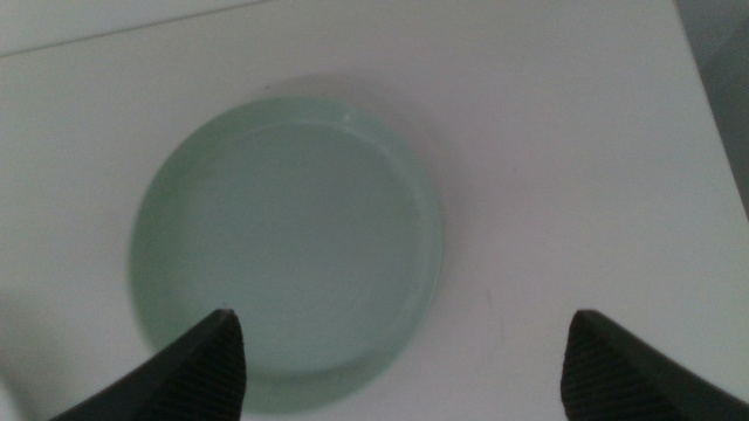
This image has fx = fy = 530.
Compute the lateral displacement of the pale mint green bowl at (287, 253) from the center of the fingertips.
left by 5.8 cm
Would the gripper still be short of the pale mint green bowl after advancing 40 cm in the direction it points? (Y/N)
N
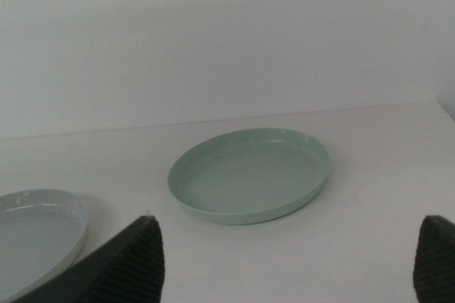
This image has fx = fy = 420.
Compute the lateral displacement of the grey bowl at (18, 229) from the center of the fingertips.
left by 26.9 cm
Would the gripper still be short of the grey bowl at (18, 229) after advancing 60 cm in the direction it points? (Y/N)
N
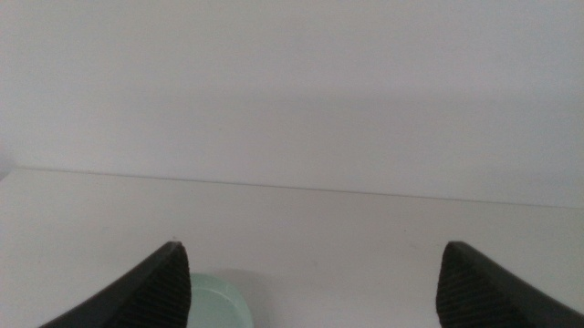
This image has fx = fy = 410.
Compute the lateral displacement of the green bowl at (219, 305) from the center of the fingertips.
left by 9.4 cm
Would the gripper still be short of the green bowl at (219, 305) after advancing 14 cm in the direction it points? (Y/N)
Y
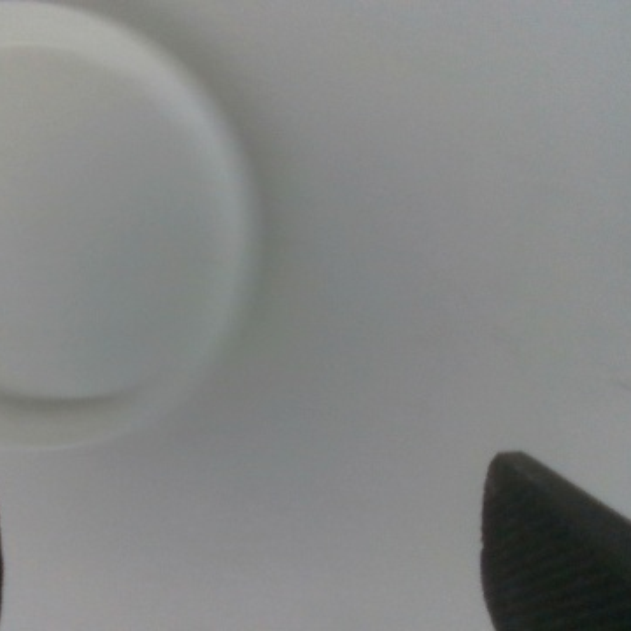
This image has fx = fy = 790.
Compute the lateral displacement of the white bowl at (34, 221) from the center of the fingertips.
left by 8.2 cm
Would the gripper still be short of the white bowl at (34, 221) after advancing 50 cm in the direction it points? (Y/N)
N
